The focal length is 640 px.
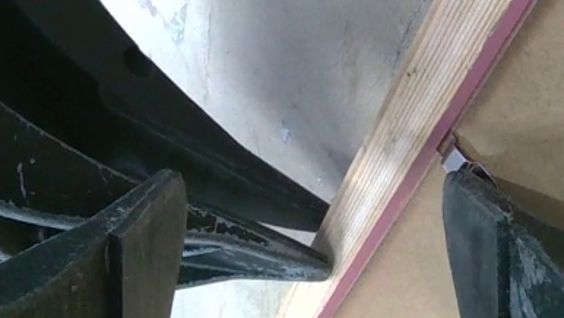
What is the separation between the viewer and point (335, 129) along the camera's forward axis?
206 mm

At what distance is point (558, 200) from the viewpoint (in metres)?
0.132

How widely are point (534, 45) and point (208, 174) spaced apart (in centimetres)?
9.3

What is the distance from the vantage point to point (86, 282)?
89 millimetres

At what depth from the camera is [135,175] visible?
0.176 metres

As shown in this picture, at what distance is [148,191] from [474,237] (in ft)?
0.211

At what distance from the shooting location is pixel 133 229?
4.31 inches

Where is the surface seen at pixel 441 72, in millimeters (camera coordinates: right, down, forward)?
(34, -18, 131)

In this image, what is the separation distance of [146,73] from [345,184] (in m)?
0.060

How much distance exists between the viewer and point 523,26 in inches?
4.90

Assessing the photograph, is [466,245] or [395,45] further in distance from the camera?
[395,45]

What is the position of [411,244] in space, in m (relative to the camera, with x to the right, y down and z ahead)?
(0.036, 0.023, 0.174)

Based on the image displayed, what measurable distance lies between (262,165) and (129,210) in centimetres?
7.0

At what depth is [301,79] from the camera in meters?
0.212

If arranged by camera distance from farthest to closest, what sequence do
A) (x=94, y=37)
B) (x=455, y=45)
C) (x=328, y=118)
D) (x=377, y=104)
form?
(x=328, y=118)
(x=377, y=104)
(x=94, y=37)
(x=455, y=45)

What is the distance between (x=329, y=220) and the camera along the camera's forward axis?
0.187 m

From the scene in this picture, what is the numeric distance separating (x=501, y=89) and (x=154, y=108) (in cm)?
8.6

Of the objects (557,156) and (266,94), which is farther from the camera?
(266,94)

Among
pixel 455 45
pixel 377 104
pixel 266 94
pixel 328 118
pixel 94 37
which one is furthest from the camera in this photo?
pixel 266 94

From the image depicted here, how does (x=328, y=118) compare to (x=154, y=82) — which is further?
(x=328, y=118)

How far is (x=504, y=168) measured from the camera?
14.1 cm

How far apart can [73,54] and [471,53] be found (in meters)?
0.089

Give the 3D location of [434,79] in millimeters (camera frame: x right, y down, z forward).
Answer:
(33, -17, 134)
